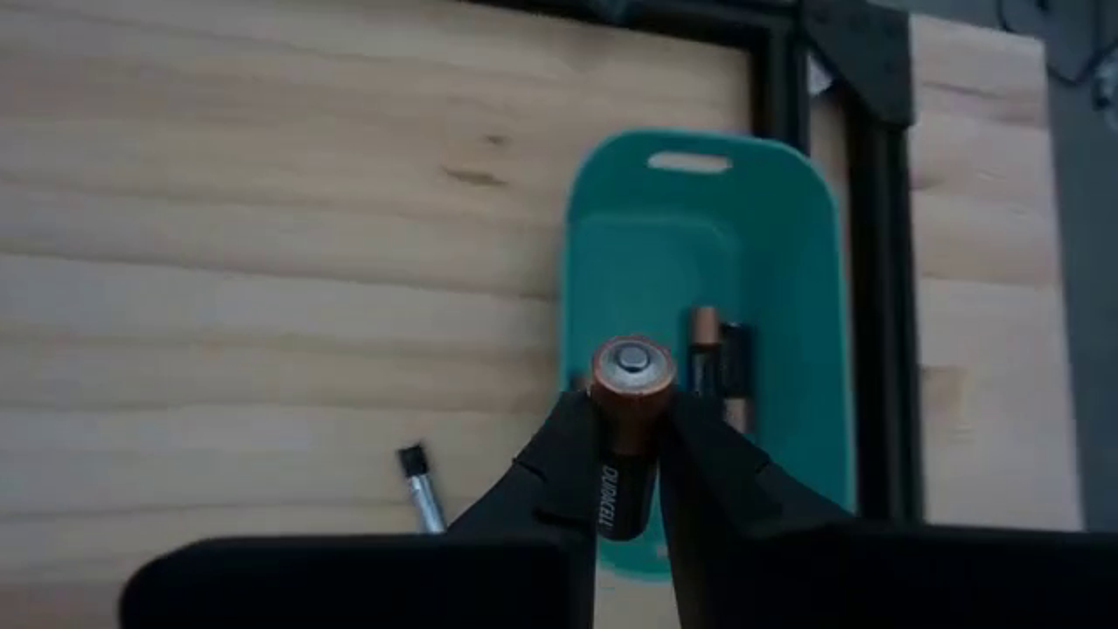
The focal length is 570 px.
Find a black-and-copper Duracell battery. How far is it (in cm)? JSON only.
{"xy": [634, 367], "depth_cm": 9.6}
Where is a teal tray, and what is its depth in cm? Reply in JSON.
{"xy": [711, 228], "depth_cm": 26.4}
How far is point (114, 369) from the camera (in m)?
0.212
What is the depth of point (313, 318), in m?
0.230
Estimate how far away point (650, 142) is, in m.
0.210
